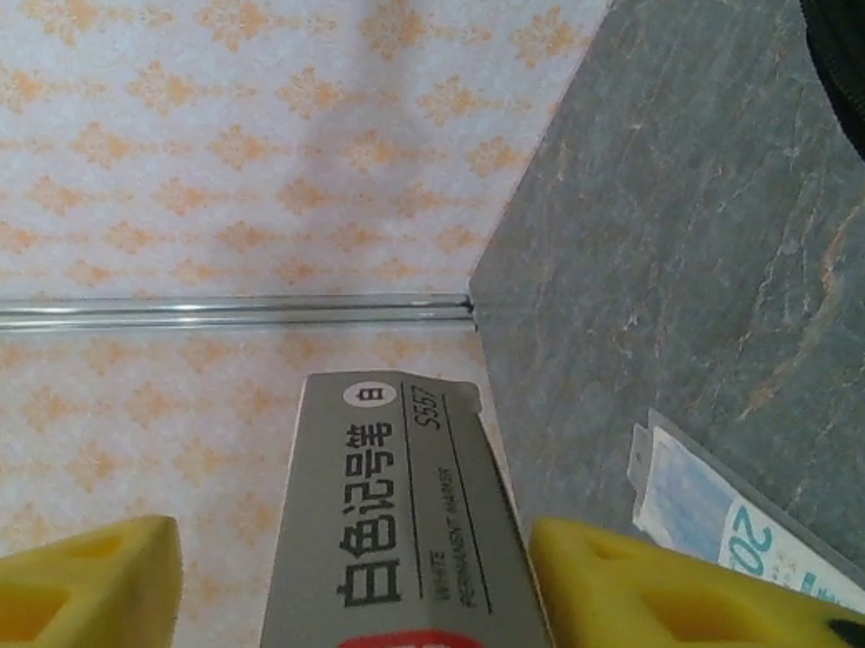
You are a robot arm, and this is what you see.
[request] Give the along-axis distance from the fingertip plane to the blue-and-white packet @ <747, 533>. Answer in m. Roughly is fine. Number only.
[reply] 0.19
[request] Sideways move to line up with the blue-and-white packet @ <747, 533>, please. Answer in m. Roughly is fine. Number only. Use signs: + is right.
[reply] 0.21
